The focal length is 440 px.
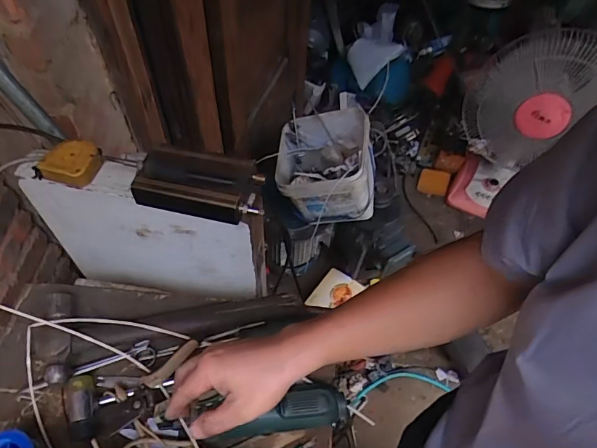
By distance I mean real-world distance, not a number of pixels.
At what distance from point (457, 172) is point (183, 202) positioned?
1.325 m

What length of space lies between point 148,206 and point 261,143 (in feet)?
2.453

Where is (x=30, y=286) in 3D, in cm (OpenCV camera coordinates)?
(-40.1, 9.3, 61.2)

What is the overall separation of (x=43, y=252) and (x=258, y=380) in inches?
29.94

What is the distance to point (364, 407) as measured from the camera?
131.0cm

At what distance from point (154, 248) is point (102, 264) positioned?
14.8cm

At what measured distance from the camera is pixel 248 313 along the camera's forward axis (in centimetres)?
57.6

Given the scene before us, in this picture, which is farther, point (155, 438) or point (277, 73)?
point (277, 73)

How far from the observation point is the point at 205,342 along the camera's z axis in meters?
0.566

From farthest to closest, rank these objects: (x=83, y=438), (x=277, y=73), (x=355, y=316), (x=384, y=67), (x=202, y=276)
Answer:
(x=384, y=67), (x=277, y=73), (x=202, y=276), (x=83, y=438), (x=355, y=316)

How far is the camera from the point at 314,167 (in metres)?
1.115

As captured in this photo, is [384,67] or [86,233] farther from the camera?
[384,67]

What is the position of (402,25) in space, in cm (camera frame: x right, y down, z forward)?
(32.6, -63.0, 152.0)

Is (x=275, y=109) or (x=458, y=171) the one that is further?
(x=458, y=171)

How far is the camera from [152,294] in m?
0.623

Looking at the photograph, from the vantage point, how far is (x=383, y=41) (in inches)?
60.54

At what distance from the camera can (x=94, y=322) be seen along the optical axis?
54.8 centimetres

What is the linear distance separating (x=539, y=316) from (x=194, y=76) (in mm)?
773

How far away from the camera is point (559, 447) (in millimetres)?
273

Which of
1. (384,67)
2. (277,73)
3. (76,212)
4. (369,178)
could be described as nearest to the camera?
(76,212)

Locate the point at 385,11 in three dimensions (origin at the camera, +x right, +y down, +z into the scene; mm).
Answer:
(272, -683, 1530)

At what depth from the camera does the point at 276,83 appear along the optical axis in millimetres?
1208

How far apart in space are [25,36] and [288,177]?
63.5cm
